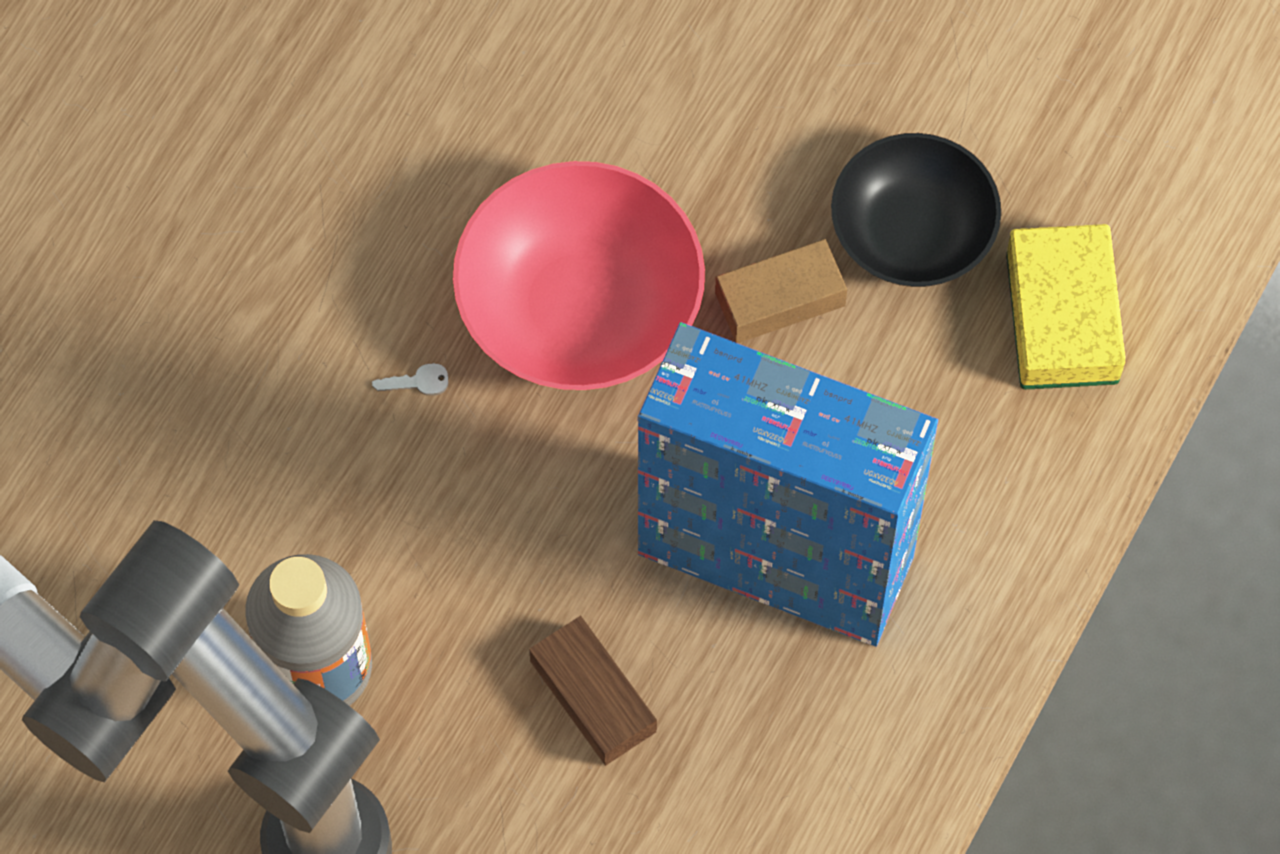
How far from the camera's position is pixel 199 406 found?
2353 mm

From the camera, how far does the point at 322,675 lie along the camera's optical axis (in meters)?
2.216

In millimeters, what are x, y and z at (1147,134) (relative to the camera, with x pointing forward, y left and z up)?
(2421, -309, 178)

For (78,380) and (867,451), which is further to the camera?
(78,380)

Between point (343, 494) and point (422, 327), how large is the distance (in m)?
0.116

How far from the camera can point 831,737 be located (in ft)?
7.464

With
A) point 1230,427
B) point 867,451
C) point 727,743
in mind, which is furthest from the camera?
point 1230,427

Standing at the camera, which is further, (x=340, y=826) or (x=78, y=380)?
(x=78, y=380)

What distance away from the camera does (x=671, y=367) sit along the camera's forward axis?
213.2cm

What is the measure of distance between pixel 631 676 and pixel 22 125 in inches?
20.19

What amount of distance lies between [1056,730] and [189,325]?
2.993 feet

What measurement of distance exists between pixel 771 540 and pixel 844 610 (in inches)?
3.15

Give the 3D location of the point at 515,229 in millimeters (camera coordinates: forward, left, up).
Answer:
(2378, 74, 118)

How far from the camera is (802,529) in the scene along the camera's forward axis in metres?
2.174

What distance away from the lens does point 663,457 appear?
2161mm

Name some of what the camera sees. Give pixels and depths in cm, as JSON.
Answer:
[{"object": "block", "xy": [593, 690], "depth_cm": 226.2}, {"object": "bowl", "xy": [916, 209], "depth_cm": 239.8}]

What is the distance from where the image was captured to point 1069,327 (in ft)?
7.665

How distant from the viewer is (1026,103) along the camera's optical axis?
2.429 metres
